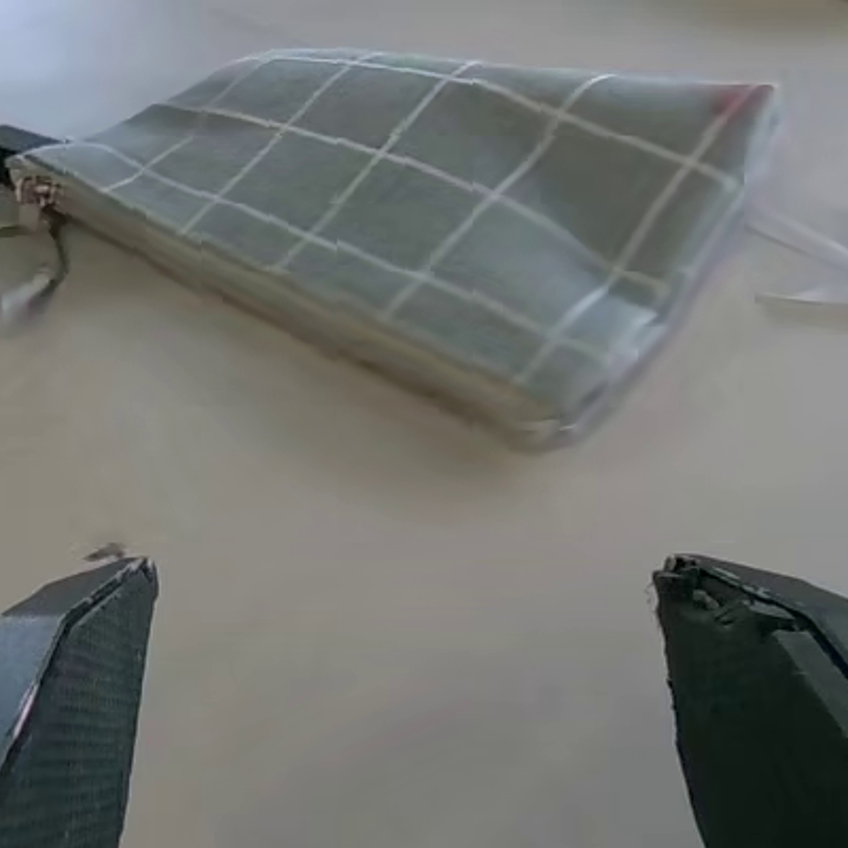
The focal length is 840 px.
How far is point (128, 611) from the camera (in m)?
0.094
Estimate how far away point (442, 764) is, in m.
0.134
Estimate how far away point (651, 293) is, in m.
0.220
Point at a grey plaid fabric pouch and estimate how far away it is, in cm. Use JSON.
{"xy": [486, 232], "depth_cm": 23.3}
